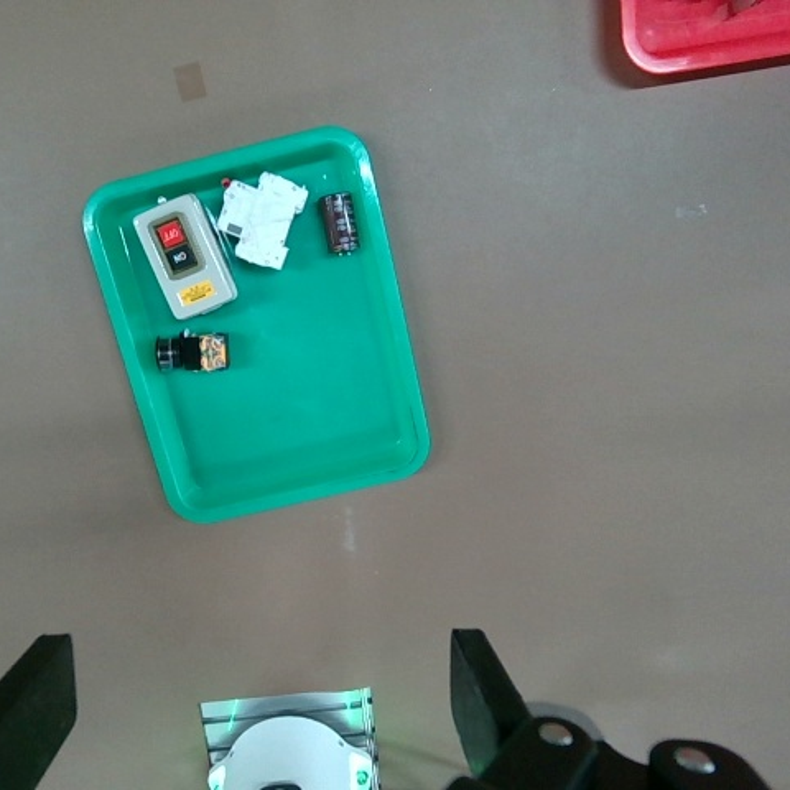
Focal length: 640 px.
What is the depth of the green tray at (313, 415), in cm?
59.9
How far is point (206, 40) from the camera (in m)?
0.560
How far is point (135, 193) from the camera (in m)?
0.571
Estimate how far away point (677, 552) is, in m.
0.666
